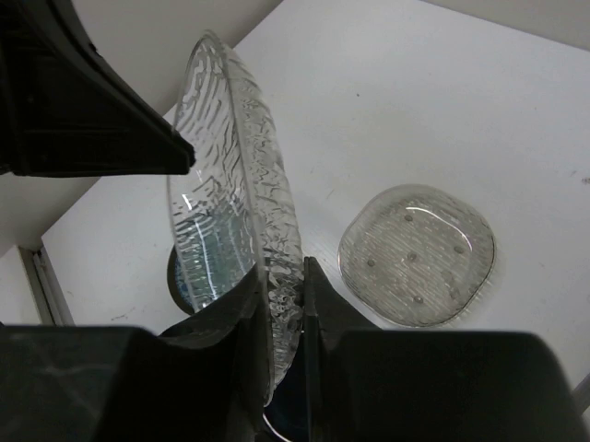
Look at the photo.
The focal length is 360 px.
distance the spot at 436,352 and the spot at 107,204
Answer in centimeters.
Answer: Measured in 3D, the distance from the spot at 436,352 to the spot at 107,204 is 65.9 cm.
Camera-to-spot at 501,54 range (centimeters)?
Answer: The distance from the camera to the spot at 501,54 comes out to 44.3 cm.
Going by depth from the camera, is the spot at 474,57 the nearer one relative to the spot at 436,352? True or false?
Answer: false
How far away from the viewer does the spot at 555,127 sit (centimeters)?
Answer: Seen from the camera, the spot at 555,127 lies at a depth of 38.1 cm.
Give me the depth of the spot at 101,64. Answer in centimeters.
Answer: The z-distance from the camera to the spot at 101,64 is 19.4 cm.
